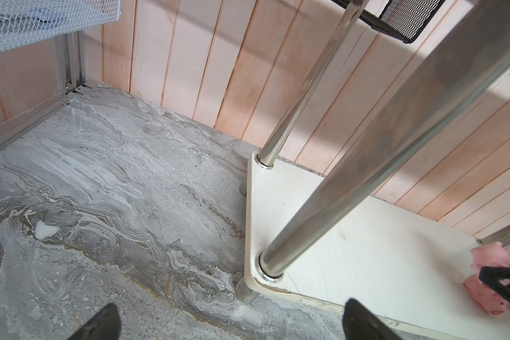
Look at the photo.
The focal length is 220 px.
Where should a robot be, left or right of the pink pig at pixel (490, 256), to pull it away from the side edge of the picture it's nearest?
Left
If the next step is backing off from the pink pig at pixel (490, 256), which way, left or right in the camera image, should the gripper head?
Left
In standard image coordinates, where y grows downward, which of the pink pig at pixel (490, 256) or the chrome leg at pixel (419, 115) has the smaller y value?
The chrome leg
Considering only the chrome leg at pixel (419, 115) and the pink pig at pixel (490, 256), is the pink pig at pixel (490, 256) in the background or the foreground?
The background
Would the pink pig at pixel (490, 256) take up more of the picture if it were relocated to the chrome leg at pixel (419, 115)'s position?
Yes
